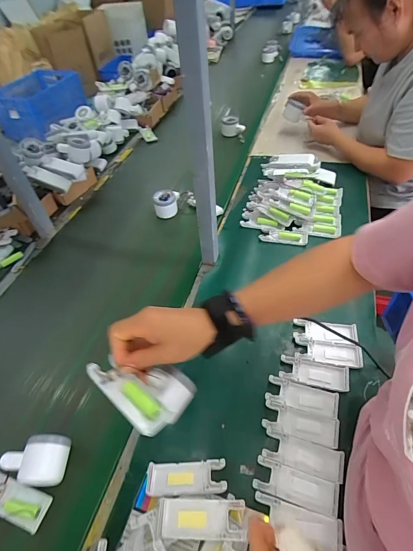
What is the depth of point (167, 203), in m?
0.814
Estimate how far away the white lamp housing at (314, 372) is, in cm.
50.9
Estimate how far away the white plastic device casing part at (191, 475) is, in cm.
42.4
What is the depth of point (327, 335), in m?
0.544
